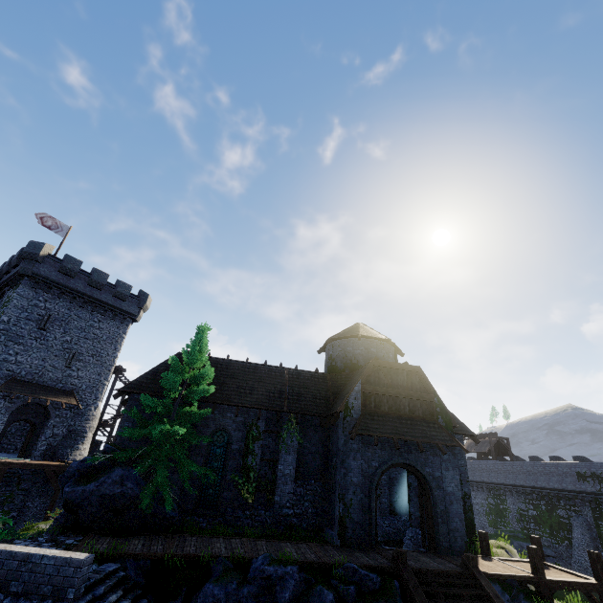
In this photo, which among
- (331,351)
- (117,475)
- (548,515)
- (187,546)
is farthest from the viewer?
(548,515)

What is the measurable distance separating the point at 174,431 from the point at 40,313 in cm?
2197

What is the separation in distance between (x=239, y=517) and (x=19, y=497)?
2009cm

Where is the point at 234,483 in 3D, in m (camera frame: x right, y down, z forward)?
(-3.61, 9.84, 16.37)

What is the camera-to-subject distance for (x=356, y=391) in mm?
17030

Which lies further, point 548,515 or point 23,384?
point 548,515

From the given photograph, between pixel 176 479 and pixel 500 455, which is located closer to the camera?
pixel 176 479

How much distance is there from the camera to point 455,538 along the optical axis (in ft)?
48.2

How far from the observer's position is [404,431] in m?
16.1

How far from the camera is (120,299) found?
3224 centimetres

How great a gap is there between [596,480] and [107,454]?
40879 mm

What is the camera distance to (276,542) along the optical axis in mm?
13436

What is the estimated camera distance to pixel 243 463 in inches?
666

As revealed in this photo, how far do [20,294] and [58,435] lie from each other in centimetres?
1257

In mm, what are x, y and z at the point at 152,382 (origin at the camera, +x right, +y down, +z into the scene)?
(-8776, 4830, 18058)

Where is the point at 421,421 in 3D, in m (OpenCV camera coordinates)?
(6.68, 6.71, 16.92)

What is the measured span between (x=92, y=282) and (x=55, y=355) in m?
7.37

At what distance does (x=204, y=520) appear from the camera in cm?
1540

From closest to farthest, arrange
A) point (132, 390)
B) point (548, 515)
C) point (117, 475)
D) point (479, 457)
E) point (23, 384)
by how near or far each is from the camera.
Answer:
point (117, 475) → point (132, 390) → point (23, 384) → point (548, 515) → point (479, 457)

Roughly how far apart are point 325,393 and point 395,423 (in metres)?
5.16

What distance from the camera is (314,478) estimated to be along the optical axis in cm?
1742

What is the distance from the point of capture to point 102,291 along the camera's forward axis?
31.2 metres

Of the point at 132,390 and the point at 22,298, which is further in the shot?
the point at 22,298
